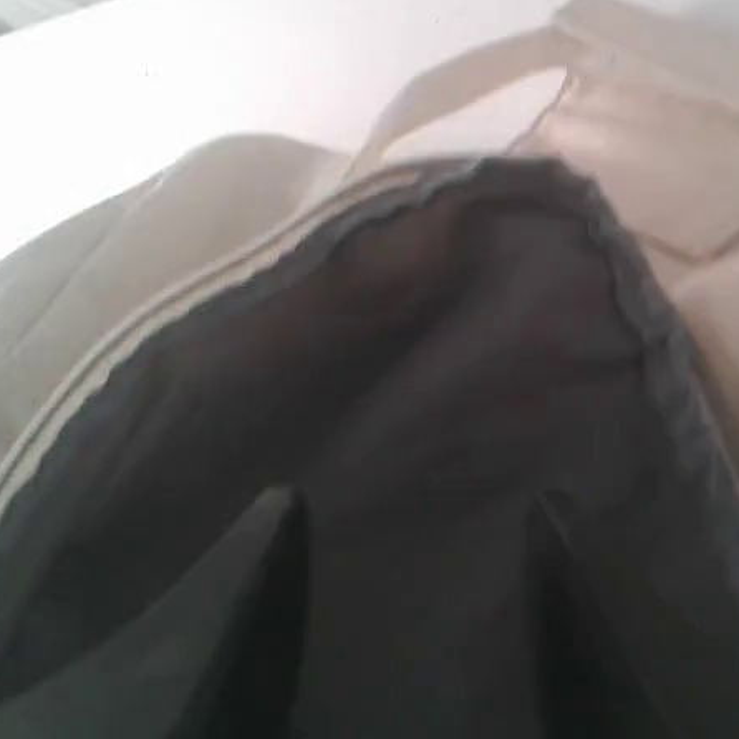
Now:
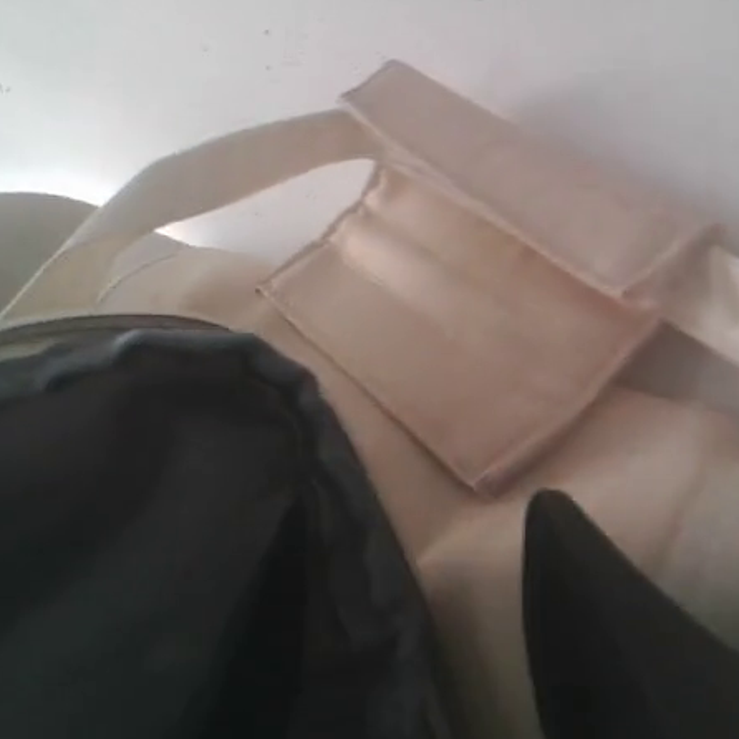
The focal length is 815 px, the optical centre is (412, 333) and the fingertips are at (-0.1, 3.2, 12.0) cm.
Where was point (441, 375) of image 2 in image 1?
[654, 196]
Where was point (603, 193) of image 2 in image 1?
out of view
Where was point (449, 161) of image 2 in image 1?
[644, 49]
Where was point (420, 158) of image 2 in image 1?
[622, 48]
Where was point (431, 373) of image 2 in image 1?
[646, 196]
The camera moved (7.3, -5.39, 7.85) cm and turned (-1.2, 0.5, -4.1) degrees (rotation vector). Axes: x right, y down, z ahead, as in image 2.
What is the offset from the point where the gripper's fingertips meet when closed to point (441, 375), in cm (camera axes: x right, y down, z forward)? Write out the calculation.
In image 1: (654, 196)
Lens distortion: small
With the camera's turn undone = (654, 196) rotated by (1.2, -0.5, 4.1) degrees = (657, 196)
Parallax in x = 657 - 441 = 216 px
Pixels from centre = 657 - 412 = 245 px
Depth = (focal length * move right - pixels from centre * move ahead) / parallax = (815 * 7.3 - 245 * 7.85) / 216 = (5949.5 - 1923.25) / 216 = 4026.25 / 216 = 18.6 cm
Right of the camera = (x - centre x) * depth / focal length = (441 - 412) * 18.6 / 815 = 0.7 cm
Down from the camera = (y - centre y) * depth / focal length = (375 - 333) * 18.6 / 815 = 1.0 cm
Offset = (right, down, depth) - fingertips = (0.7, 1.0, 18.6) - (-0.1, 3.2, 12.0) = (0.8, -2.2, 6.6) cm
If I closed now, would that point be between the fingertips? no
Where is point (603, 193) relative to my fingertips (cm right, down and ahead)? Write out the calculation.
In image 1: out of view, so can't triangulate
Depth ≈ 18.4 cm
Right of the camera = (x - centre x) * depth / focal length = (603 - 412) * 18.4 / 815 = 4.3 cm
Down from the camera = (y - centre y) * depth / focal length = (193 - 333) * 18.4 / 815 = -3.2 cm
Offset = (right, down, depth) - fingertips = (4.3, -3.2, 18.4) - (-0.1, 3.2, 12.0) = (4.4, -6.4, 6.4) cm
If I closed now, would that point be between the fingertips? no
